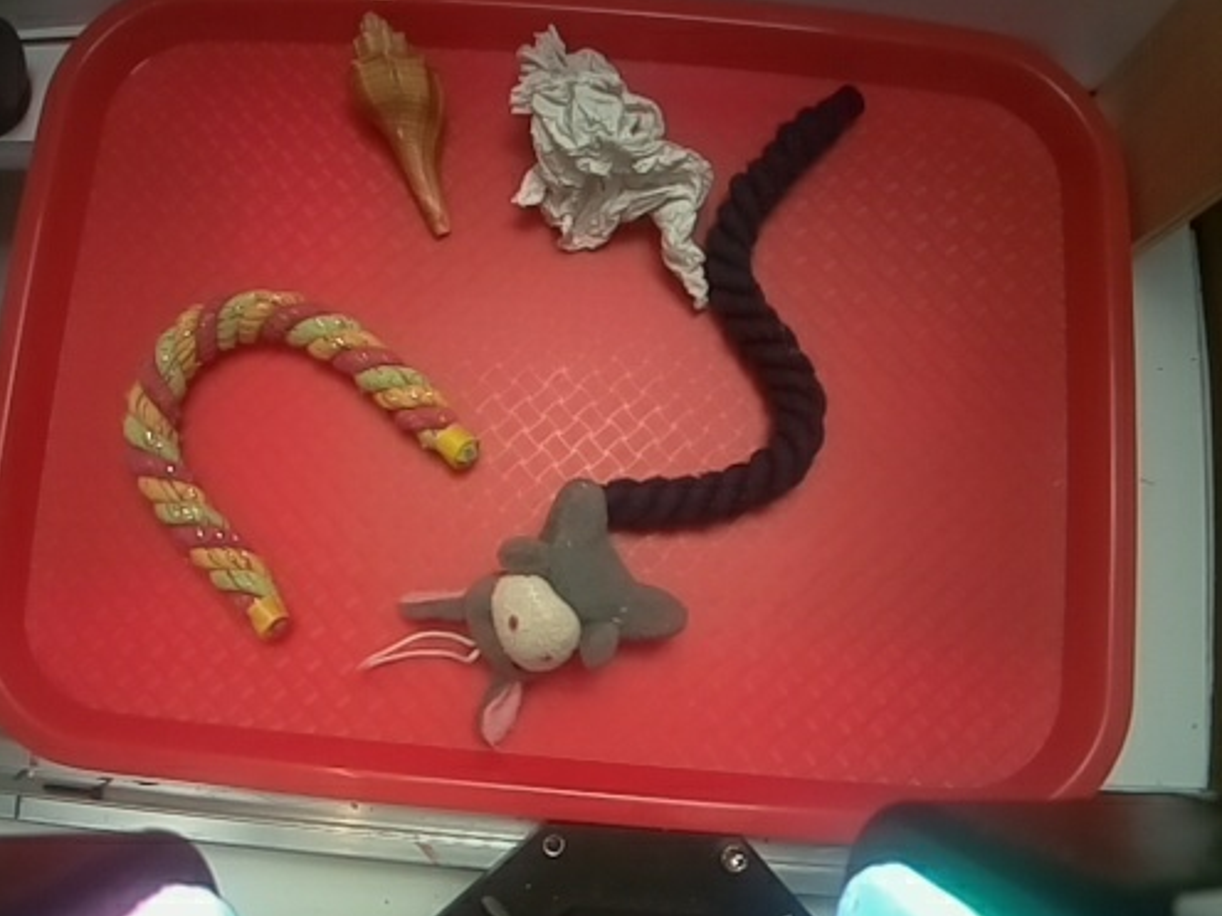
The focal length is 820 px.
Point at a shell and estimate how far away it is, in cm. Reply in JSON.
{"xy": [403, 112], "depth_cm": 26.1}
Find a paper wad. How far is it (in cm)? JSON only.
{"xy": [608, 154], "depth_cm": 24.9}
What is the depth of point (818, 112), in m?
0.267
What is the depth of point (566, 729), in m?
0.256
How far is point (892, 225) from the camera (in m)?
0.268
